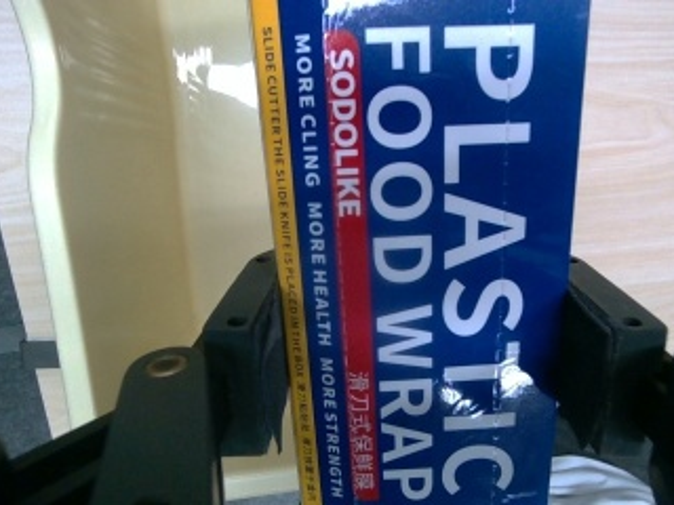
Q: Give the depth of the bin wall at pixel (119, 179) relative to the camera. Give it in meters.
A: 0.225
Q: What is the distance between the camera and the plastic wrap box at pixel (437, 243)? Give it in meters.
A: 0.080
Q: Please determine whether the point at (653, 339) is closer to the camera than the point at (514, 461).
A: yes
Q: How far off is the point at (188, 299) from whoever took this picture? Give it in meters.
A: 0.323
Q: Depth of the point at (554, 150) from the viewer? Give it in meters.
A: 0.075
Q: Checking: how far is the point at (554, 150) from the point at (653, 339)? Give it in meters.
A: 0.034
